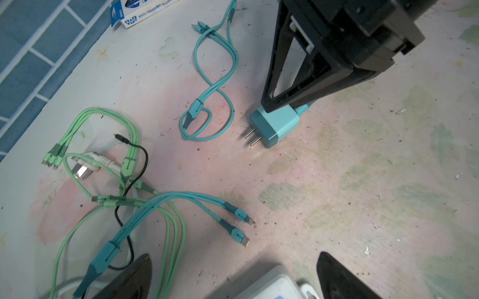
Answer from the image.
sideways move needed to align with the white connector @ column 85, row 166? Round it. Estimate: 20 cm left.
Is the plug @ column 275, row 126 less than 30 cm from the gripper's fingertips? Yes.
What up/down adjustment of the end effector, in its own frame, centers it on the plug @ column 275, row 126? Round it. Move the gripper 4 cm up.
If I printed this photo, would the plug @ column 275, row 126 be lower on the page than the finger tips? No.
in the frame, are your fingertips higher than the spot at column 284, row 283 Yes.
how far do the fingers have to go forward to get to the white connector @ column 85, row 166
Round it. About 15 cm along the axis.
